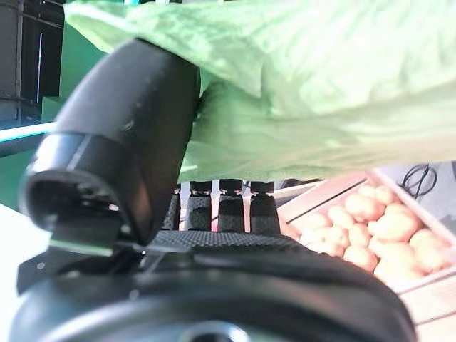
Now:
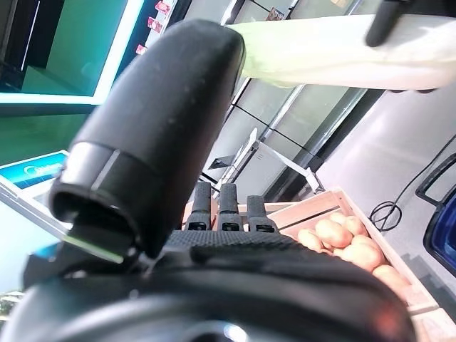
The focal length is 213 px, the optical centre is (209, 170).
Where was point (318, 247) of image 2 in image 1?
[350, 223]
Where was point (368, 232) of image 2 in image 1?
[400, 200]
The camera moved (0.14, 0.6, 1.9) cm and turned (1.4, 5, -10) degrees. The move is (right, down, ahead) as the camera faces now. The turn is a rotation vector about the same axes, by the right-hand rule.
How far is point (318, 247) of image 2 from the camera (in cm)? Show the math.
Match in image 1: (350, 223)
Lens distortion: small
Corrected for the turn = (350, 223) rotated by (-1.4, -5, 10) degrees = (315, 247)
Shift in x = 315 - 318 = -3 px, too small to triangulate
Estimated depth ~ 58.1 cm
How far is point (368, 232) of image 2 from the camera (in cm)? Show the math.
Match in image 1: (400, 200)
Lens distortion: small
Corrected for the turn = (400, 200) rotated by (-1.4, -5, 10) degrees = (362, 232)
Shift in x = 362 - 368 = -6 px, too small to triangulate
Estimated depth ~ 54.5 cm
